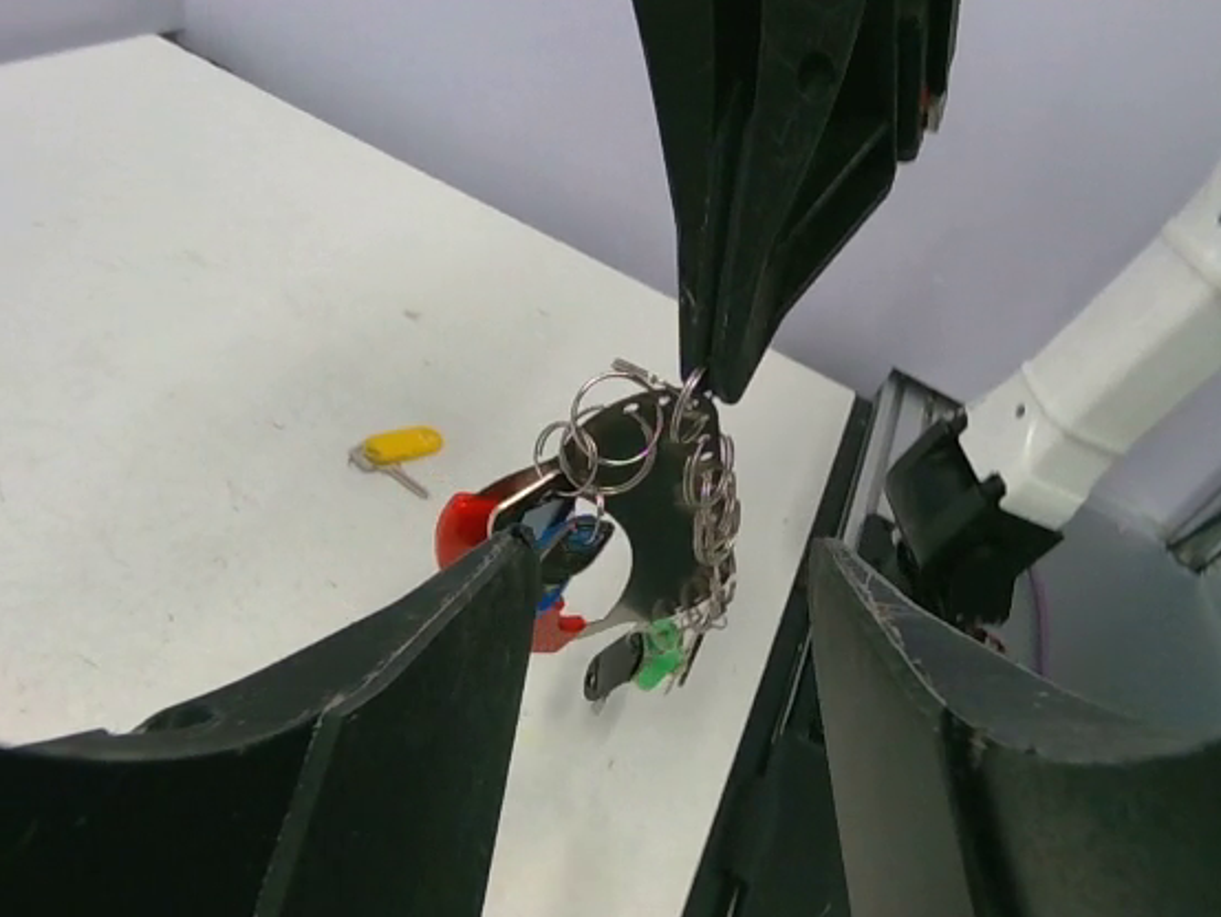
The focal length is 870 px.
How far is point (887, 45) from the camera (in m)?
0.19
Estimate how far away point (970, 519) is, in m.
0.43
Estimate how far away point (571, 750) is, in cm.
41.8
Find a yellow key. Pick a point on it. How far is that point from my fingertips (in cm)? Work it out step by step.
Where the fingertips would meet: pixel (667, 552), depth ≈ 14.9 cm
Yellow key: pixel (404, 444), depth ≈ 51.4 cm
Forward = object depth - fingertip depth = 51.4 - 14.9 = 36.5 cm
Right of the fingertips ≈ -16.8 cm
Down from the fingertips ≈ -2.2 cm
Straight-line distance = √(forward² + right² + down²) = √(36.5² + (-16.8)² + (-2.2)²) = 40.2 cm
